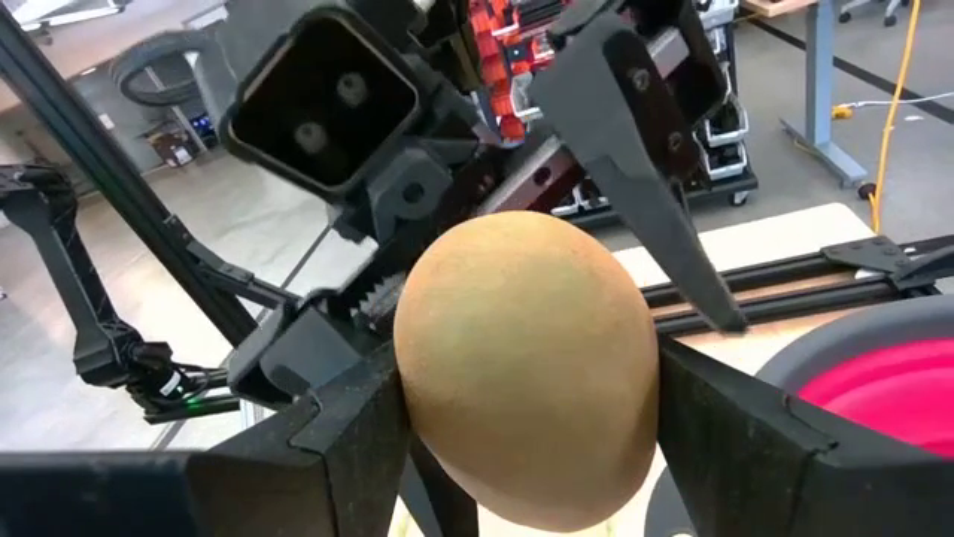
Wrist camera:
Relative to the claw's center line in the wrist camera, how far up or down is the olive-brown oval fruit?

1.9cm up.

